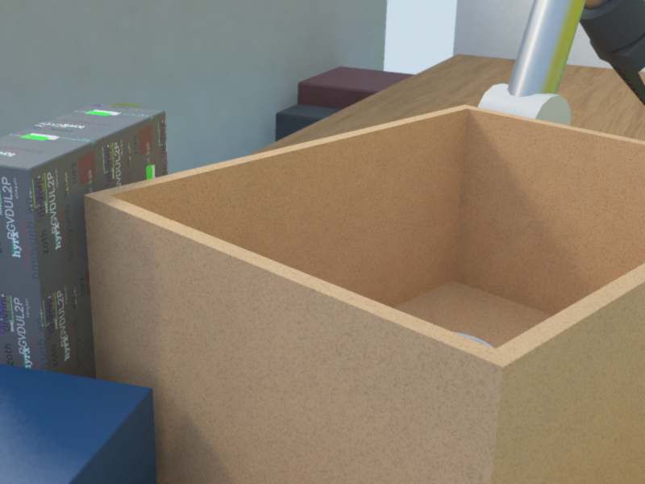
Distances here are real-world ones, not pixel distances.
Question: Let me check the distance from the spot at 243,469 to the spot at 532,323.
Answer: 36.5 centimeters

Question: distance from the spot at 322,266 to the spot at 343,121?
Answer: 79.9 centimeters

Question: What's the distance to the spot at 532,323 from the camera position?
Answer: 78.9 centimeters

